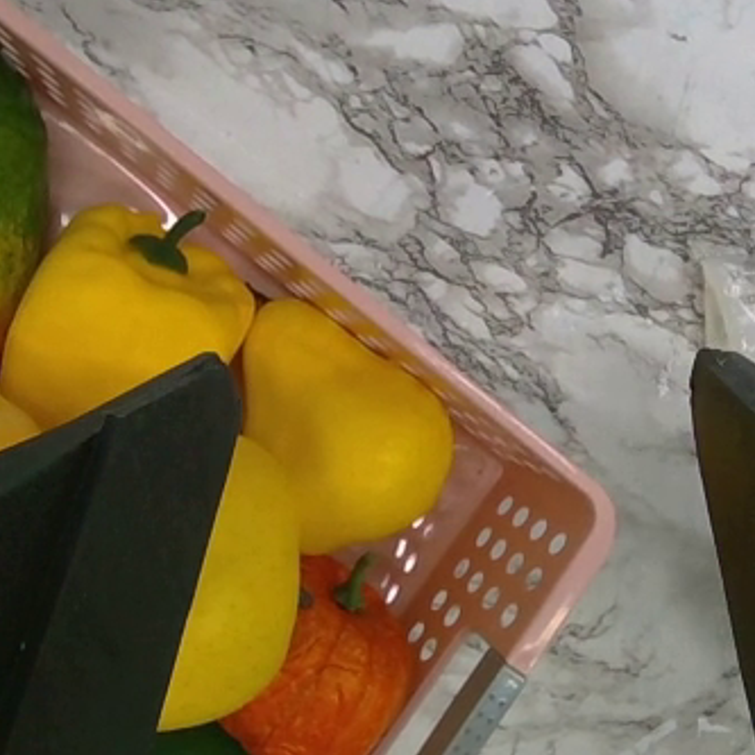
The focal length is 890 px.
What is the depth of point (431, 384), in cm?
30.5
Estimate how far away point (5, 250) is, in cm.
27.6
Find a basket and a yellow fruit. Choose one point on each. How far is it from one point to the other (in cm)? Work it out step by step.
Basket: pixel (493, 570), depth ≈ 32.6 cm
Yellow fruit: pixel (248, 597), depth ≈ 22.4 cm
Gap across the image ≈ 6.7 cm
Depth gap = 32.6 - 22.4 = 10.2 cm
Distance = √(gap across the image² + depth gap²) = √(6.7² + 10.2²) = 12.2 cm
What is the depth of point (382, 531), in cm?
29.3
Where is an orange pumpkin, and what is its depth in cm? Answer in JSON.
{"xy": [338, 694], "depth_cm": 27.9}
